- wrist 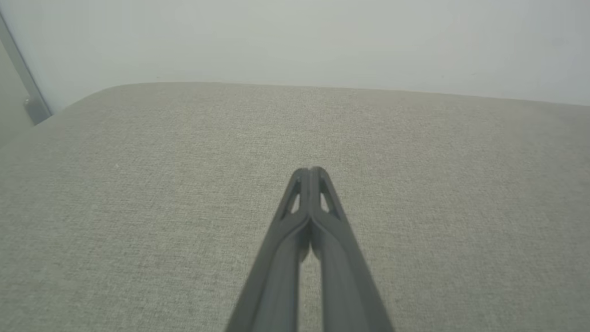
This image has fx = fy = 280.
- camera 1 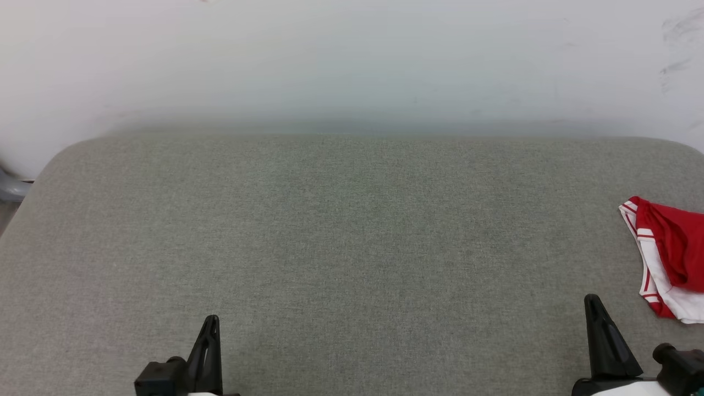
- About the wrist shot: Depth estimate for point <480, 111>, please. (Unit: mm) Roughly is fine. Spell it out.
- three hundred eighty-one millimetres
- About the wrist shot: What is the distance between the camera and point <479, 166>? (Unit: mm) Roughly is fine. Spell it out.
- two hundred seventy-six millimetres
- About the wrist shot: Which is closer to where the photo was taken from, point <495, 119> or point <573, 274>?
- point <573, 274>
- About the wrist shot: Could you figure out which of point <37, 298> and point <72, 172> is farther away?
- point <72, 172>
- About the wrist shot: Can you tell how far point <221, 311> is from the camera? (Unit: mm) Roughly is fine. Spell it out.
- one hundred eighty-four millimetres
